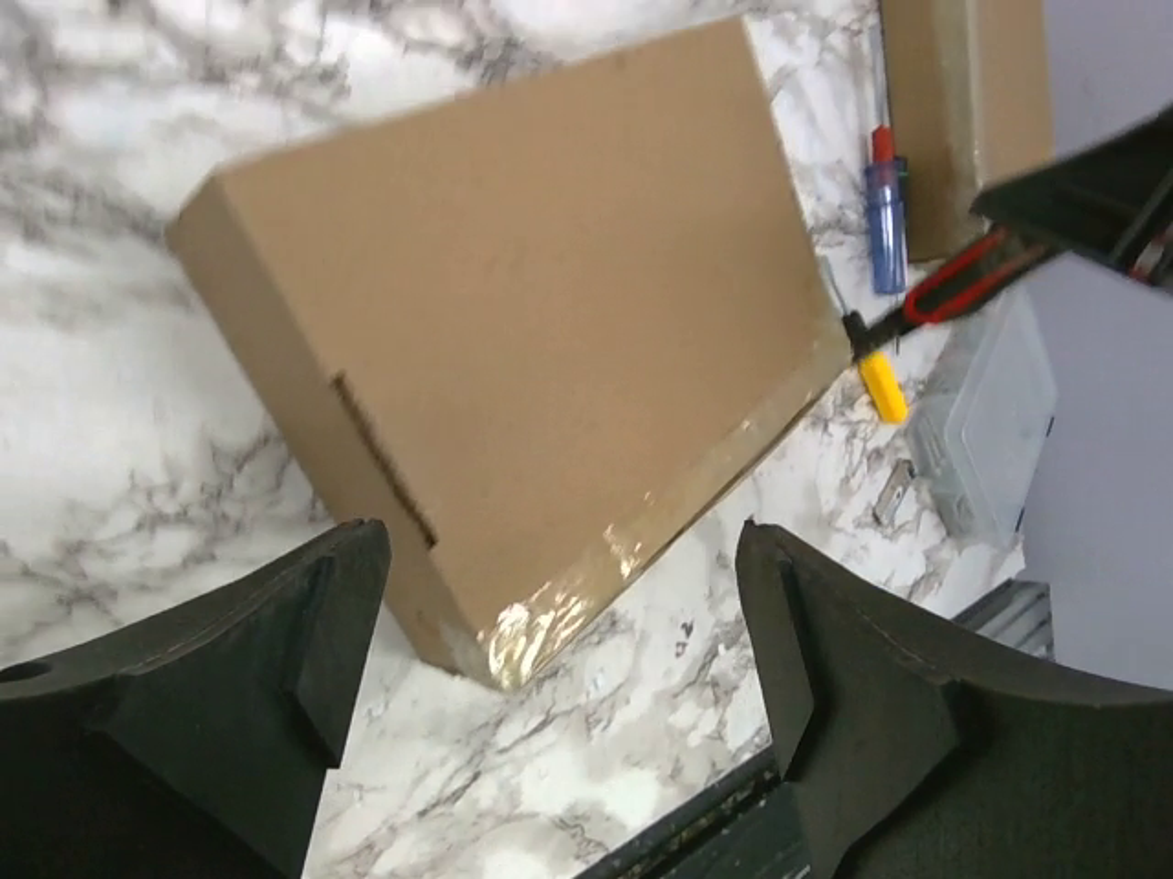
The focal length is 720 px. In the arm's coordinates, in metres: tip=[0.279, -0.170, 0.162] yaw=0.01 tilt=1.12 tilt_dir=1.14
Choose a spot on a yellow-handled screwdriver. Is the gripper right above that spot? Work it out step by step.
Yellow-handled screwdriver: pixel (877, 374)
Where the gripper would land: (310, 526)
Gap right in the image ≈ 0.391 m
Gap up in the image ≈ 0.099 m
Image right, in the arm's axes = (cos(yaw), sin(yaw)) = (cos(0.01), sin(0.01)) = (1.000, 0.010)
Image up, in the arm's axes = (-sin(yaw), cos(yaw)) = (-0.010, 1.000)
Move = gap right × image right + gap up × image up = 0.391 × (1.000, 0.010) + 0.099 × (-0.010, 1.000) = (0.390, 0.103) m
Goal = tip + move = (0.279, -0.170) + (0.390, 0.103) = (0.669, -0.067) m
Distance to move = √(0.390² + 0.103²) = 0.403 m
Lined up (within 0.02 m)? 0.403 ≥ 0.02, so no
